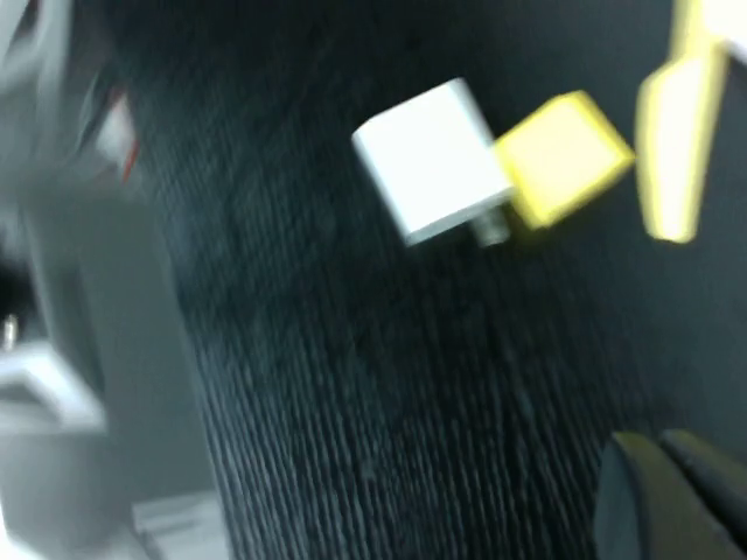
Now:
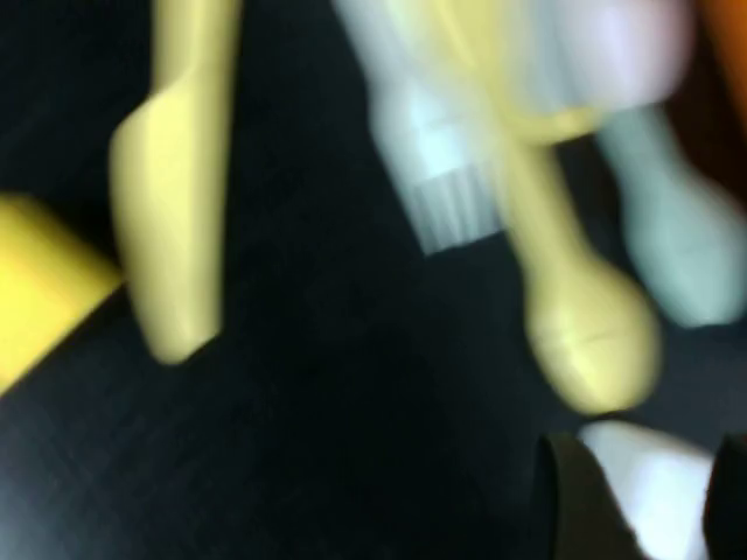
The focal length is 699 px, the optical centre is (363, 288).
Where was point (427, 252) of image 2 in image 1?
out of view
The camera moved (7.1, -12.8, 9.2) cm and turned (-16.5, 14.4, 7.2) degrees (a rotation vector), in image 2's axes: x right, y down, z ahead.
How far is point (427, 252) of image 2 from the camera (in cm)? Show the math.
Same point in image 1: out of view, so can't triangulate
Depth by eye: about 22.4 cm
